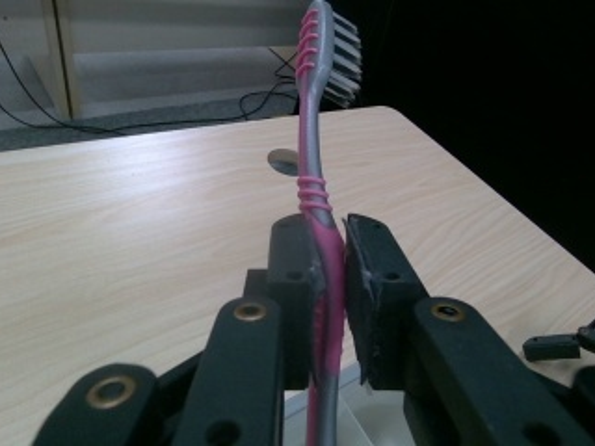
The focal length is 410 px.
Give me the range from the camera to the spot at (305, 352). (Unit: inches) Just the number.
3.1
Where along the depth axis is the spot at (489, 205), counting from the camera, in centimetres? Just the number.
49.5
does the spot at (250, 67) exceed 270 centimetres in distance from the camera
No
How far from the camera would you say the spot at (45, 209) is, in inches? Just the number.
12.8
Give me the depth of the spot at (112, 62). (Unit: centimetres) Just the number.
149.4
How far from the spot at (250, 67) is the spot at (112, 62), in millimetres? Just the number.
601
